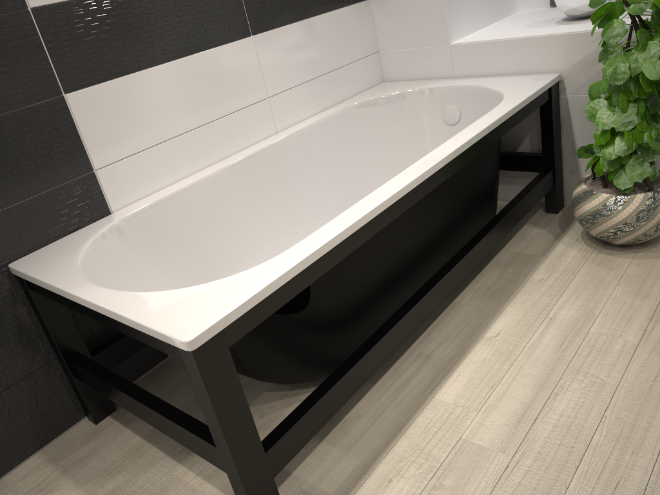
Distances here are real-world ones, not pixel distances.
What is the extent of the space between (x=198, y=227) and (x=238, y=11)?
0.95 meters

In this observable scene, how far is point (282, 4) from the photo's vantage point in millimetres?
2632

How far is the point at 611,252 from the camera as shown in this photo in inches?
95.4

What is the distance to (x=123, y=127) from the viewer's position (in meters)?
2.12

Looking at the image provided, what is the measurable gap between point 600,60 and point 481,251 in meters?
0.85

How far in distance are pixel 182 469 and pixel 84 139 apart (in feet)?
3.83

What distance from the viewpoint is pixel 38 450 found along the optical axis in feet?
6.69

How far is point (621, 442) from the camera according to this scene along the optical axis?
5.14ft

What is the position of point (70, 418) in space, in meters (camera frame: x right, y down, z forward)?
(-0.96, 0.70, 2.11)

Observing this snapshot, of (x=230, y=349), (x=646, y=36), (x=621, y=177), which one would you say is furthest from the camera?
(x=621, y=177)

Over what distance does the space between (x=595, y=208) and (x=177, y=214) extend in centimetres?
169

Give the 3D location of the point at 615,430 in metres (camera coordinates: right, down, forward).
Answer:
(0.80, 0.57, 1.61)

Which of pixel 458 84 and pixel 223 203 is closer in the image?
pixel 223 203

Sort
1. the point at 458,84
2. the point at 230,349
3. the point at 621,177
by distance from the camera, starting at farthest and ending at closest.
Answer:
the point at 458,84 → the point at 621,177 → the point at 230,349

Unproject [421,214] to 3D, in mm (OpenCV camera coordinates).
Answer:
(327, -52, 2051)

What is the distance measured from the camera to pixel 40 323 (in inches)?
77.4

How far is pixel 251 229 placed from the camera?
98.3 inches

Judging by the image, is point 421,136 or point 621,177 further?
point 421,136

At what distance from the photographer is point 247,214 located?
2.48 meters

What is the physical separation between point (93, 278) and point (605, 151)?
76.4 inches

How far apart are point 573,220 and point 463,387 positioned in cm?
126

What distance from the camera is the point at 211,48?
2.37 metres

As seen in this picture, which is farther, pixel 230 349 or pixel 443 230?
pixel 443 230
